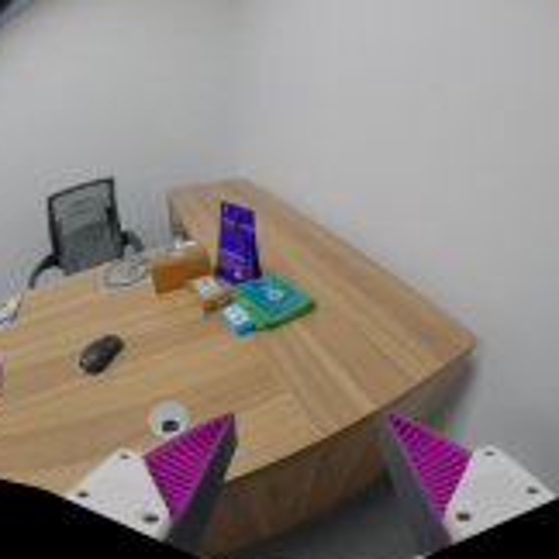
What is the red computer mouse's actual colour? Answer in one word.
Black
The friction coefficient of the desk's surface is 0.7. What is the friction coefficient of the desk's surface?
It is 0.7.
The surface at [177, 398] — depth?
18.2 inches
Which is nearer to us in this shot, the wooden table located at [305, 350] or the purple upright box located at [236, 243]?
The wooden table
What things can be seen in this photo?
A desk with a mouse, a purple upright package, a brown box, a green and teal item and some small packets, with an office chair behind it and a gripper in front.
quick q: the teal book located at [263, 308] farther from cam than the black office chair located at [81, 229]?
Nope
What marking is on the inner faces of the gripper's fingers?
They have a pattern of thin parallel ridges.
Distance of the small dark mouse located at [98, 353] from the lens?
19.6 inches
